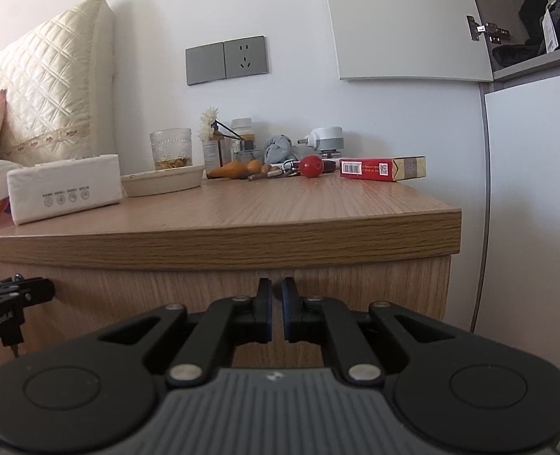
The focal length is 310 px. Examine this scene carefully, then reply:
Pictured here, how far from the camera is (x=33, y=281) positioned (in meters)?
0.18

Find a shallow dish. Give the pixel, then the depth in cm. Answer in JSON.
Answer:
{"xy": [164, 179], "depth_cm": 36.8}

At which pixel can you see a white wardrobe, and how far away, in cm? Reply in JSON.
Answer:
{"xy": [538, 203], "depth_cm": 38.8}

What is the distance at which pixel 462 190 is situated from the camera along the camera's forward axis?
22.63 inches

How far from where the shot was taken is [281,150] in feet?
1.66

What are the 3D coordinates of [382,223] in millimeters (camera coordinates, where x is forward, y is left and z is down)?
(146, -51, -2)

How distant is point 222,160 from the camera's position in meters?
0.56

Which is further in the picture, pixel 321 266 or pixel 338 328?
pixel 321 266

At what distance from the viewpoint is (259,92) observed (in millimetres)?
566

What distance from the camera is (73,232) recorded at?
0.577ft

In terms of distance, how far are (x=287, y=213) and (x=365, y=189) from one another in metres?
0.10

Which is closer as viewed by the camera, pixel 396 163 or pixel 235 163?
pixel 396 163

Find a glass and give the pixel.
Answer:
[170, 149]

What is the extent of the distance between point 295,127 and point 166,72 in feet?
1.02

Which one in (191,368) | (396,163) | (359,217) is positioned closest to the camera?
(191,368)

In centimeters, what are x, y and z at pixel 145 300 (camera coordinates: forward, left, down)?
(18.4, 8.8, 4.9)

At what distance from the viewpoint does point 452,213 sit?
0.14 metres

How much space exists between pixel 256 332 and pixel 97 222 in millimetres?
181

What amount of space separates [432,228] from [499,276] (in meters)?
0.57

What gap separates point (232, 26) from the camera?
0.53 metres
